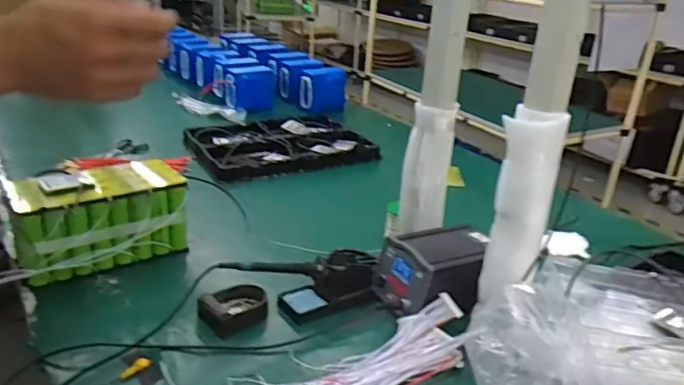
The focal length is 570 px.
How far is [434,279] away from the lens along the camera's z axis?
84.8 cm

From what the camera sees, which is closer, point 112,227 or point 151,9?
point 151,9

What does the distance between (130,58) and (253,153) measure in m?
0.978

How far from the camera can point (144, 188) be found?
99.7 cm

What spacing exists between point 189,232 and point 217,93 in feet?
3.020

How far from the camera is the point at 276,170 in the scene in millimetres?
1458

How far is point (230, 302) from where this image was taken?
0.904m

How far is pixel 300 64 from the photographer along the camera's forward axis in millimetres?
2037

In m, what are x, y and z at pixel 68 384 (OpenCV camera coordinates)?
(-0.331, 0.232, 0.691)

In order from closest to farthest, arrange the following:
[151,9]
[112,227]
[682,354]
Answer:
[151,9], [682,354], [112,227]

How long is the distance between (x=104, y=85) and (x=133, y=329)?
0.540m

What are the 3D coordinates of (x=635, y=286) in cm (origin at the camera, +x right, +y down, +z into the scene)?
(41.7, 13.3, 81.1)

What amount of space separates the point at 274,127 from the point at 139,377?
3.424 ft

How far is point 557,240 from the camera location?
44.79 inches

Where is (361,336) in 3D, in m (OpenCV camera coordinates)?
(0.029, 0.214, 0.850)

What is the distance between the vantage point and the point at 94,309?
34.05 inches

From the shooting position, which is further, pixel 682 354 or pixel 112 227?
pixel 112 227

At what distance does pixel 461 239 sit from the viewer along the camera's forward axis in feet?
3.058

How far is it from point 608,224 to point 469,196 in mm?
487

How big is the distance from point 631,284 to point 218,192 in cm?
87.8

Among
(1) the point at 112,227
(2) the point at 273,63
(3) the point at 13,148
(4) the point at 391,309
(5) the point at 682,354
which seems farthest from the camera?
(2) the point at 273,63

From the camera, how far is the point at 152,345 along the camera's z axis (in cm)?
78.9

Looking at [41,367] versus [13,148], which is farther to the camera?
[13,148]
